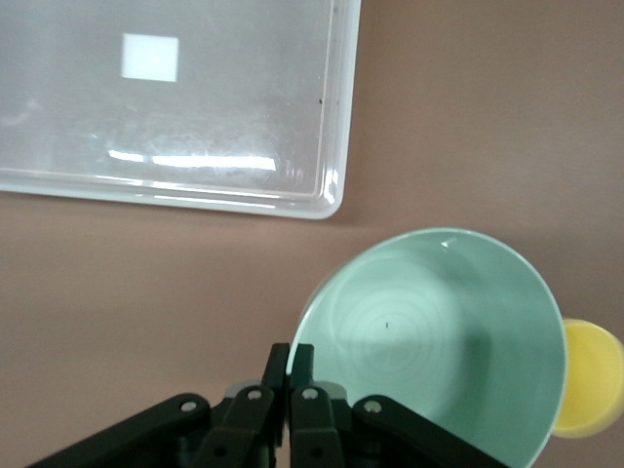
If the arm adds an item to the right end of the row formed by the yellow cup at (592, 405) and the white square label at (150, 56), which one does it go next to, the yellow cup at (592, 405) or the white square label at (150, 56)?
The yellow cup.

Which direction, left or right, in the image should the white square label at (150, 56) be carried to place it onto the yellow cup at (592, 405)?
Right.

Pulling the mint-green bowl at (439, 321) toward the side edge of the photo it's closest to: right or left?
Right.

